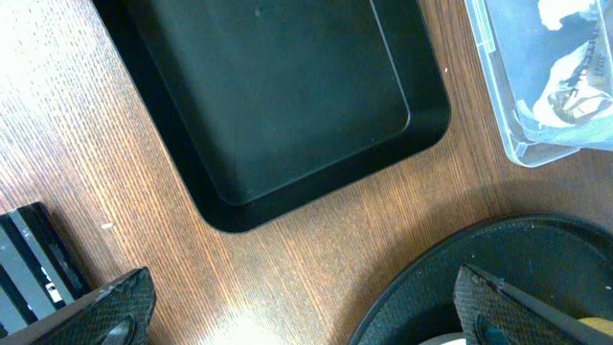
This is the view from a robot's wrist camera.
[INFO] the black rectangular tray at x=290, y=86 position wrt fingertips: 1 inch to the left, 1 inch up, 7 inches forward.
